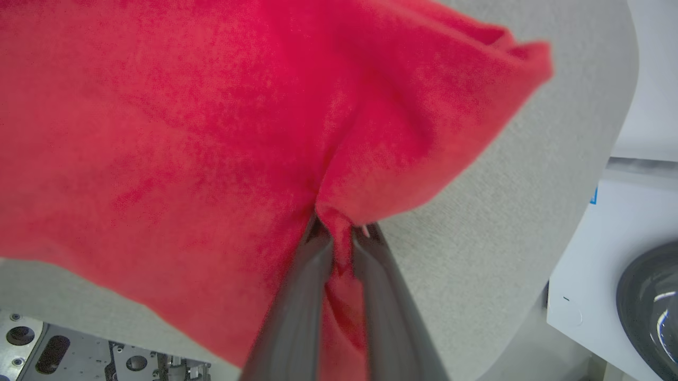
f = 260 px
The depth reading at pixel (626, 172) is 0.620 m.
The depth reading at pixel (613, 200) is 0.608 m.
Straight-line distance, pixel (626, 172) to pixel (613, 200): 0.089 m.
